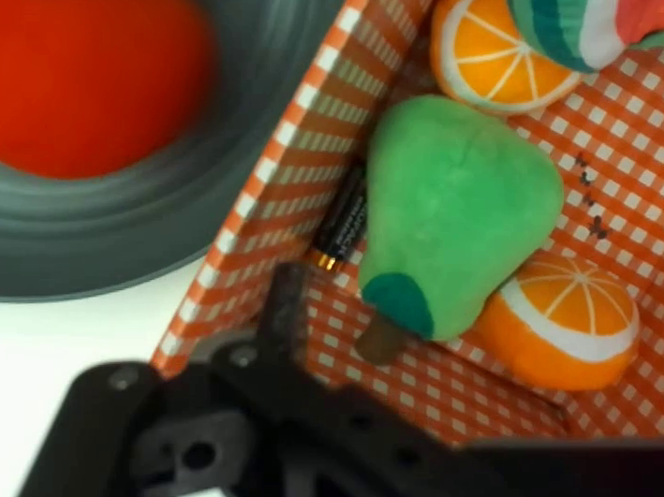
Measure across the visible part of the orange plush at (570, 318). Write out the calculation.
True span ≈ 4.9 cm
Endpoints: (519, 379), (607, 274)
Apparent span = √((607 - 519)² + (379 - 274)²) = 137 px
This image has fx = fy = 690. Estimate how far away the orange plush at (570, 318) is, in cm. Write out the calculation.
Depth = focal length × true span / apparent span = 690 × 4.9 / 137 = 24.7 cm
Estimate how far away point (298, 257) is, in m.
0.26
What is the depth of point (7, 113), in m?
0.19
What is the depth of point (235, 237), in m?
0.18
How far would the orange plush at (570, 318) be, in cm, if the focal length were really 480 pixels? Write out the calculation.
Depth = focal length × true span / apparent span = 480 × 4.9 / 137 = 17.2 cm
